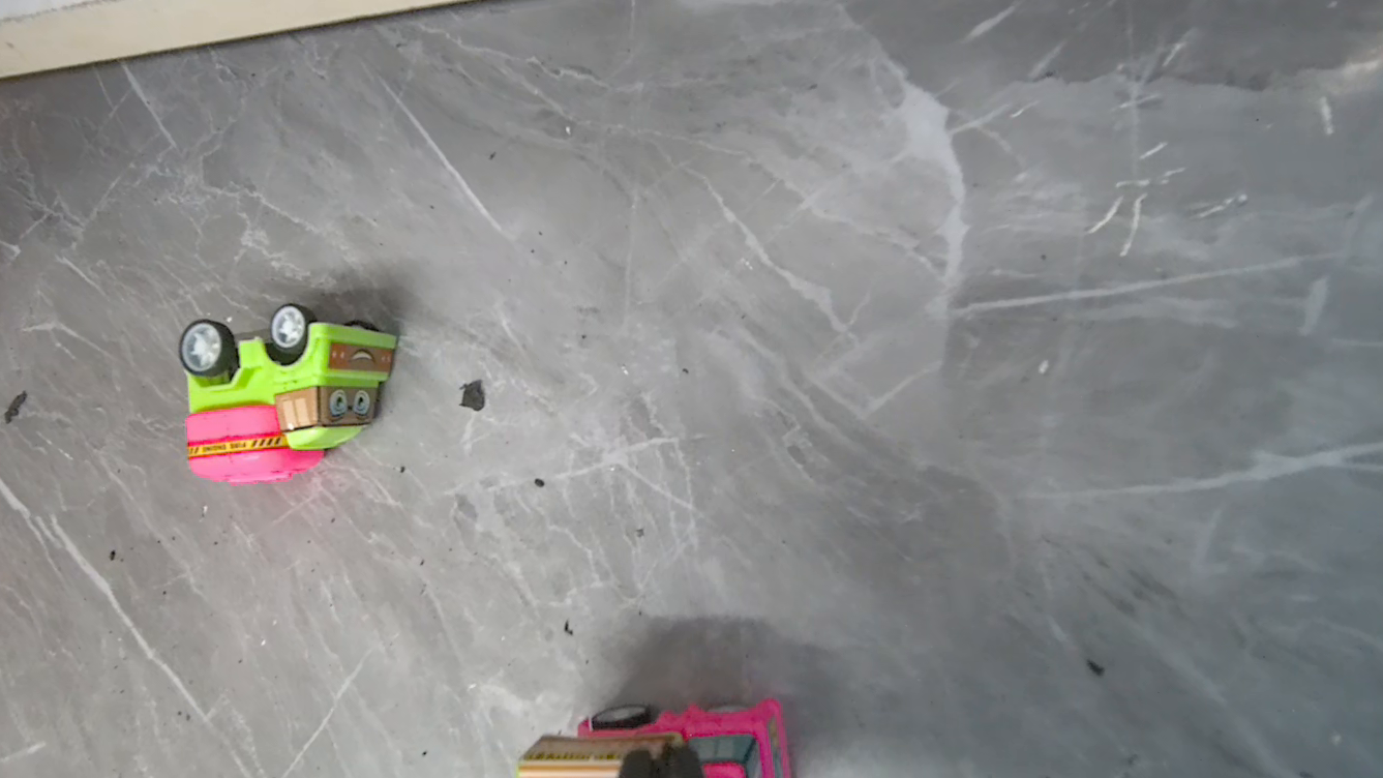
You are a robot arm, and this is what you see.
Input: Check whether the width of the pink-and-green car at column 284, row 390 is under 0.1 m. (Y/N)
Output: Y
Input: What's the depth of the pink-and-green car at column 284, row 390 in this frame? Answer in a sentence.
Output: It's 0.167 m away.
